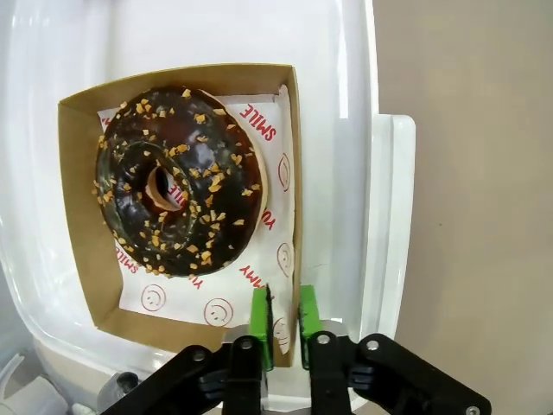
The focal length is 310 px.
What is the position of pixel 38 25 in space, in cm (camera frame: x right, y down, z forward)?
(-18.3, -14.3, 15.7)

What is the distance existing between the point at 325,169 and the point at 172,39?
10.7 cm

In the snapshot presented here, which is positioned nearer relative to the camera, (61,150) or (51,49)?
(61,150)

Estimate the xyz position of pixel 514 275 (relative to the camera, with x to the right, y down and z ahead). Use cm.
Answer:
(14.7, 3.9, 15.1)

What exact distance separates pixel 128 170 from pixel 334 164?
97 millimetres

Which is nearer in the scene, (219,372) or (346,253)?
(219,372)

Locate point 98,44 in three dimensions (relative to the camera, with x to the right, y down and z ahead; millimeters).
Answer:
(-109, -103, 151)

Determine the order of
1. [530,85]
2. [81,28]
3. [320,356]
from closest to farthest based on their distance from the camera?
[320,356] < [530,85] < [81,28]

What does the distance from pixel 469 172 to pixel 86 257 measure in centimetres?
21.6

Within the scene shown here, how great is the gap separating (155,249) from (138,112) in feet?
0.207

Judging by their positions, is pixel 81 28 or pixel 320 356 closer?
pixel 320 356

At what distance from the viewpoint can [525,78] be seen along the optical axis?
12.2cm

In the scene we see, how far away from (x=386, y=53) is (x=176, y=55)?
4.25 inches

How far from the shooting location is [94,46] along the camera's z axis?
0.152 meters

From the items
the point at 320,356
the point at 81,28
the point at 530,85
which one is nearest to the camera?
the point at 320,356

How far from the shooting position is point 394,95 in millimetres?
140

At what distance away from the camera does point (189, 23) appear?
0.140 metres

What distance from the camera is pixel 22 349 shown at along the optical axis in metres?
0.245

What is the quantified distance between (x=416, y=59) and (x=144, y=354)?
25.3 cm

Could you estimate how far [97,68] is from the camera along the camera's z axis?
155mm

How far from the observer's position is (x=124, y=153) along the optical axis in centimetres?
12.9

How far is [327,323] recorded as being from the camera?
0.114 meters

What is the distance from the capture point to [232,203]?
127mm
